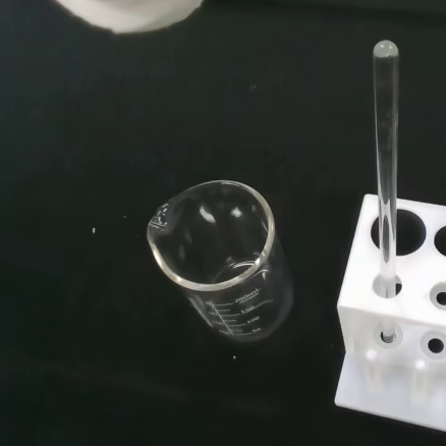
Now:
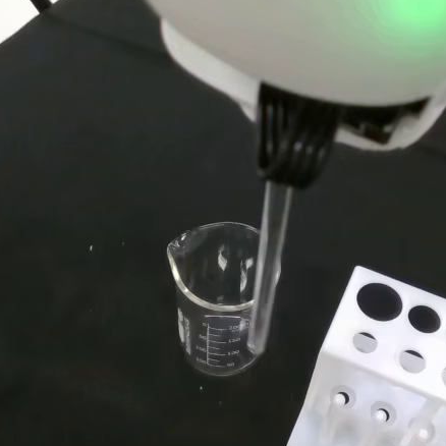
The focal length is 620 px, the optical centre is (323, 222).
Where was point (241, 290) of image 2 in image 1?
[245, 245]
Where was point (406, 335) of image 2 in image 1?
[435, 265]
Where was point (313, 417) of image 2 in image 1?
[357, 364]
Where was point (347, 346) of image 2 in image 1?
[367, 295]
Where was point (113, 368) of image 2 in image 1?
[140, 354]
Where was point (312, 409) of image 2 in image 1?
[355, 356]
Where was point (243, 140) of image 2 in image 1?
[229, 65]
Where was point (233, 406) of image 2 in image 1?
[271, 370]
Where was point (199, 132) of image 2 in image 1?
[179, 70]
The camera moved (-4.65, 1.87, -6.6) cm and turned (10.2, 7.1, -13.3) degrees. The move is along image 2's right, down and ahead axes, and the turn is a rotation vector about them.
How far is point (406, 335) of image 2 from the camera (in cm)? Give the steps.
Match in image 1: (435, 265)
Lens distortion: small
Corrected for the turn = (435, 265) rotated by (-10.2, -7.1, 13.3) degrees = (334, 393)
Parallax in x = 334 − 406 = -72 px
Pixels from centre = 334 − 323 = 11 px
Depth = (focal length × move right − pixels from centre × move ahead) / parallax = (620 × (-4.65) − 11 × (-6.6)) / (-72) = (-2883 − (-72.6)) / (-72) = -2810.4 / (-72) = 39.0 cm
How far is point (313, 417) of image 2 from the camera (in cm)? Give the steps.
Match in image 1: (357, 364)
Lens distortion: small
Corrected for the turn = (357, 364) rotated by (-10.2, -7.1, 13.3) degrees = (231, 482)
Parallax in x = 231 − 313 = -82 px
Pixels from centre = 231 − 323 = -92 px
Depth = (focal length × move right − pixels from centre × move ahead) / parallax = (620 × (-4.65) − (-92) × (-6.6)) / (-82) = (-2883 − 607.2) / (-82) = -3490.2 / (-82) = 42.6 cm
